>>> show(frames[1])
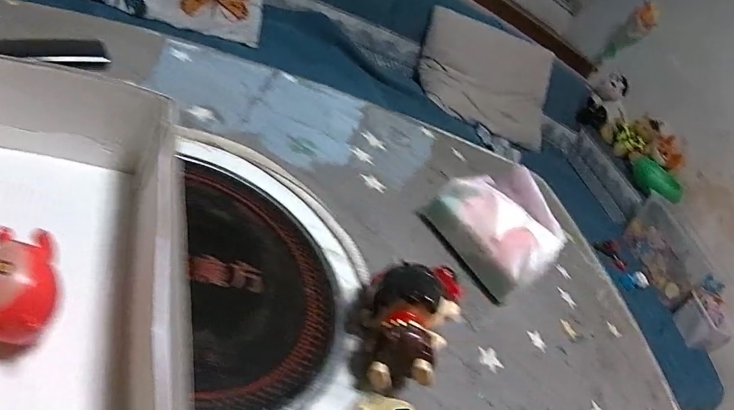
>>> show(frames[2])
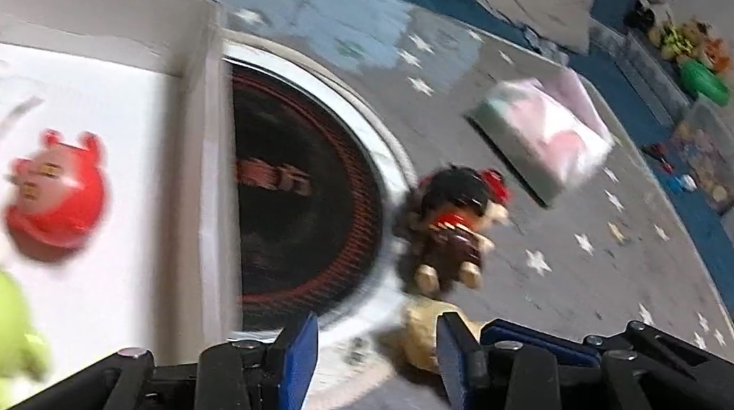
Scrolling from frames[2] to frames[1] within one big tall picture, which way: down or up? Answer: Up.
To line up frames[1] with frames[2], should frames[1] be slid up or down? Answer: Up.
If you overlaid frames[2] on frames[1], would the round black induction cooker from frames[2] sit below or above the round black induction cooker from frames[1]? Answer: Above.
